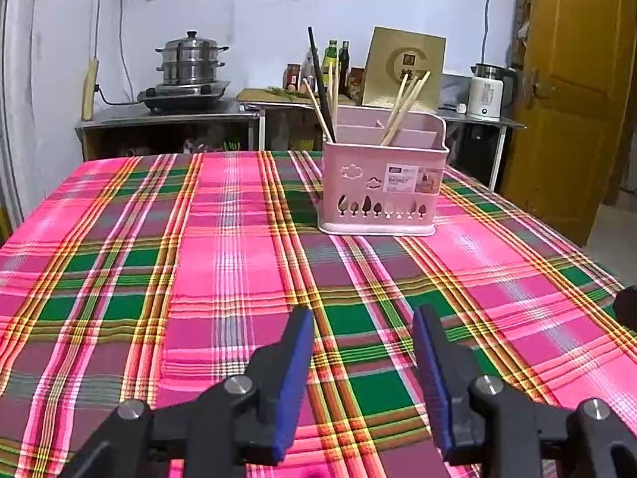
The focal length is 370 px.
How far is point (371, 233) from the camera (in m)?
0.441
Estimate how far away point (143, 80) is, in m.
1.447
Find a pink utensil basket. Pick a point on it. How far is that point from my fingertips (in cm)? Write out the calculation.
Where the fingertips would meet: pixel (360, 315), depth ~ 13.1 cm
Pink utensil basket: pixel (377, 191), depth ~ 42.4 cm
Forward = object depth - fingertip depth = 42.4 - 13.1 = 29.3 cm
Right of the fingertips ~ 2.0 cm
Down from the fingertips ~ -6.8 cm
Total distance = sqrt(forward**2 + right**2 + down**2) = sqrt(29.3**2 + 2.0**2 + (-6.8)**2) = 30.1 cm
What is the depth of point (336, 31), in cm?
157.7
